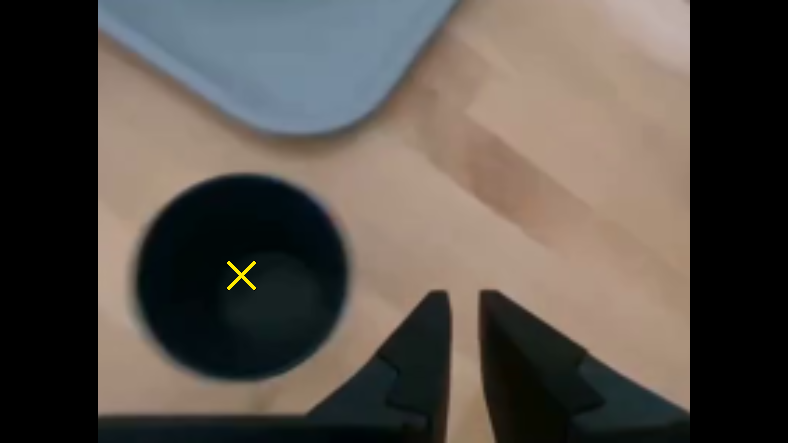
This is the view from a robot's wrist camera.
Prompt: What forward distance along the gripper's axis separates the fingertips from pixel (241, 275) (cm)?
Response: ~15.9 cm

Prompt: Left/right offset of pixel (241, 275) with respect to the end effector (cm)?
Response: Left: 11.7 cm

